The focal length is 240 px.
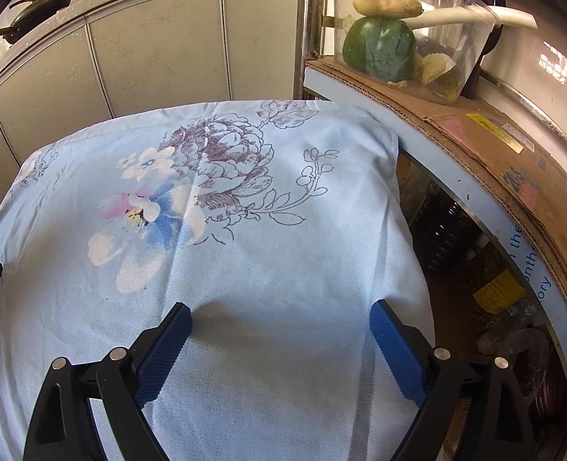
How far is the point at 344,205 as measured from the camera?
0.152 metres

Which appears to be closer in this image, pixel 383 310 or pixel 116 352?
pixel 116 352

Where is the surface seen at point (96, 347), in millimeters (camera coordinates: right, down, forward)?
(-109, 67, 96)

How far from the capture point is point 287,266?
133 mm

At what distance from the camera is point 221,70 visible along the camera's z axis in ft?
2.060

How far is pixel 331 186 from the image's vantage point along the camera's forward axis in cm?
16.3

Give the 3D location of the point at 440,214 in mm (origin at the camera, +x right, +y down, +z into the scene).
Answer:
(326, -35, 420)

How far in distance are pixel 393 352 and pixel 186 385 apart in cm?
9.5

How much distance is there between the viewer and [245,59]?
0.637 meters

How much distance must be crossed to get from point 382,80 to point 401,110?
58 millimetres

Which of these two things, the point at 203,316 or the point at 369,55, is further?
the point at 369,55

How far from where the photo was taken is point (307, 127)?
0.197 m

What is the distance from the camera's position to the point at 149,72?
50.9cm

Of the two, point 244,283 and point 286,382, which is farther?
point 244,283

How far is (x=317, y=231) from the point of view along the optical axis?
5.72 inches

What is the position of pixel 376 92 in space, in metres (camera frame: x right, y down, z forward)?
(0.104, -0.155, 0.222)

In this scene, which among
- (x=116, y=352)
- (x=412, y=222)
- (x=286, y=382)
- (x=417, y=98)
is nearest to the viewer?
(x=116, y=352)

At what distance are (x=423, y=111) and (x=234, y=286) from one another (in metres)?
0.239

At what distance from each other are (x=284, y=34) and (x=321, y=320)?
2.863 ft

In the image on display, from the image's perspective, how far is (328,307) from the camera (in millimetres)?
117

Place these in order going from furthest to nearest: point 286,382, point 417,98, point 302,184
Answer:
1. point 417,98
2. point 302,184
3. point 286,382

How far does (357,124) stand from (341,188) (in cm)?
8.3

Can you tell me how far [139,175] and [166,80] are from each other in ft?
1.971
